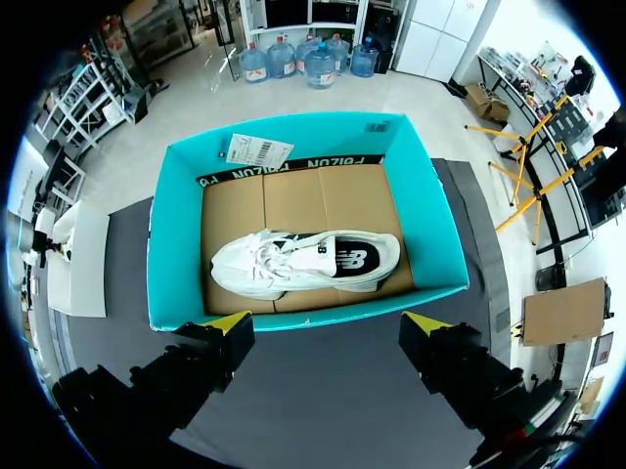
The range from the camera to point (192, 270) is 0.301 m.
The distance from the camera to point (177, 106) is 1.505 m.
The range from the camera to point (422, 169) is 0.274 m.
